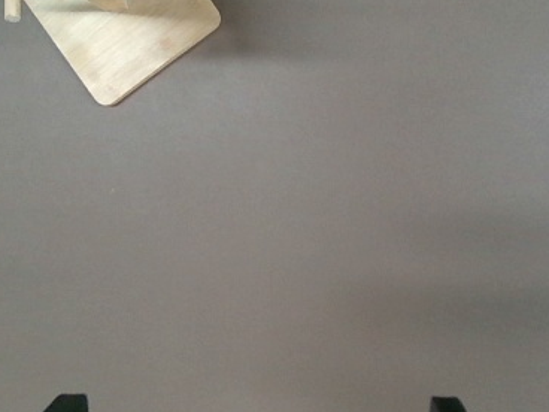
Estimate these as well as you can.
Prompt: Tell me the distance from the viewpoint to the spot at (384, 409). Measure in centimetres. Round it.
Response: approximately 64 cm

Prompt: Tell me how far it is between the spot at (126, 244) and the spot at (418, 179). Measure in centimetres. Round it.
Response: approximately 33 cm

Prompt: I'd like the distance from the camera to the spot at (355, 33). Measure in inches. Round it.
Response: approximately 24 in

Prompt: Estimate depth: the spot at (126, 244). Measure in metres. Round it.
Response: approximately 0.65 m

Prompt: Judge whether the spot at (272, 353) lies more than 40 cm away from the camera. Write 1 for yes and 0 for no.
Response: 1

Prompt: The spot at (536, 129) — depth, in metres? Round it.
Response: approximately 0.59 m

